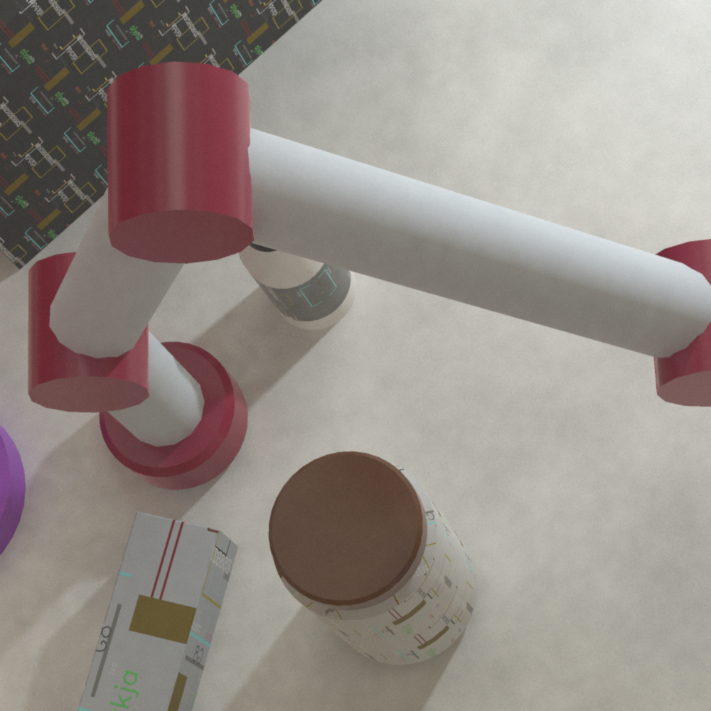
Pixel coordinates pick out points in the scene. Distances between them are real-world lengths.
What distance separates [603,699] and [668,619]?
5.2 cm

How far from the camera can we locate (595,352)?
46.14 inches

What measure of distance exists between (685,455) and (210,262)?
0.283 metres

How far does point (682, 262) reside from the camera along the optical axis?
1003 millimetres

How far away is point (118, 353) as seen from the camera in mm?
1029

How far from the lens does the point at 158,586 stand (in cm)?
114.2

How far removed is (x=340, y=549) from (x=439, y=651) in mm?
138

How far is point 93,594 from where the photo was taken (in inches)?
46.85

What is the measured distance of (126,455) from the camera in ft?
3.846

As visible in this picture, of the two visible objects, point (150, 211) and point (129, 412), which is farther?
point (129, 412)

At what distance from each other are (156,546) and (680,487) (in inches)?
10.59

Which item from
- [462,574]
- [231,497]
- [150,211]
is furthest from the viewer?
[231,497]

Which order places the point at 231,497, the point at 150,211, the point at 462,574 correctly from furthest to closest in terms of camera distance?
the point at 231,497 > the point at 462,574 > the point at 150,211

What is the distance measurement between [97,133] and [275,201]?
1.163ft

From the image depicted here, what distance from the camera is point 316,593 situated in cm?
101.4

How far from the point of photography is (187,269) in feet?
4.055

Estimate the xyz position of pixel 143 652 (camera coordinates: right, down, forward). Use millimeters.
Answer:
(-107, 150, 1133)

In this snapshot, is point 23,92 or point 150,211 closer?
point 150,211

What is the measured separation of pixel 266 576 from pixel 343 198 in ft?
1.102

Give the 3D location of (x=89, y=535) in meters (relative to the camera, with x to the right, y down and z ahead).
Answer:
(-0.142, 0.096, 1.201)

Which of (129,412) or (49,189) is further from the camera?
(49,189)

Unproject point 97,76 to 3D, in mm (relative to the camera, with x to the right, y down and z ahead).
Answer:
(-134, -145, 1169)

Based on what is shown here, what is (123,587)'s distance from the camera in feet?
3.758
